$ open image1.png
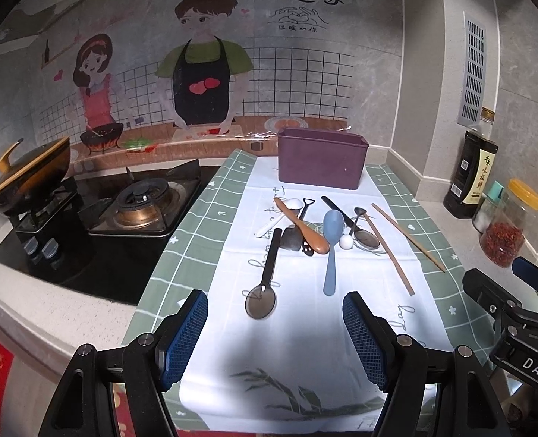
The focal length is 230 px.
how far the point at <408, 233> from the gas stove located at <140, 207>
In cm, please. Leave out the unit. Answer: 48.3
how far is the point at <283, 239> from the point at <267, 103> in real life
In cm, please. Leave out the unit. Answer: 40.0
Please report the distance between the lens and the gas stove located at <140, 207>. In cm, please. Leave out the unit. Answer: 36.7
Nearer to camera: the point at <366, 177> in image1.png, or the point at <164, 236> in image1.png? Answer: point at <164, 236> in image1.png
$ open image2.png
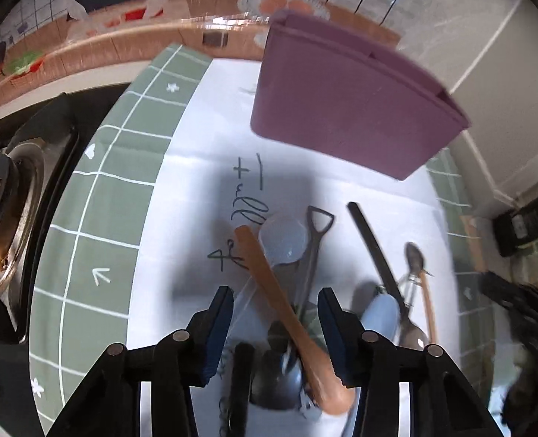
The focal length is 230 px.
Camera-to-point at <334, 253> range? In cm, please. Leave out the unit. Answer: 16.7
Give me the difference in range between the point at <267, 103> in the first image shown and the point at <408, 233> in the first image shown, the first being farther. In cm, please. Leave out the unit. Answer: 20.4
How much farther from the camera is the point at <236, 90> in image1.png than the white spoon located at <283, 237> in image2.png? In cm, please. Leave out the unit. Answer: 37.4
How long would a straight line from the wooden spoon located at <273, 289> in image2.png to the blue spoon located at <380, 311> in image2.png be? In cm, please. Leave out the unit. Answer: 7.3
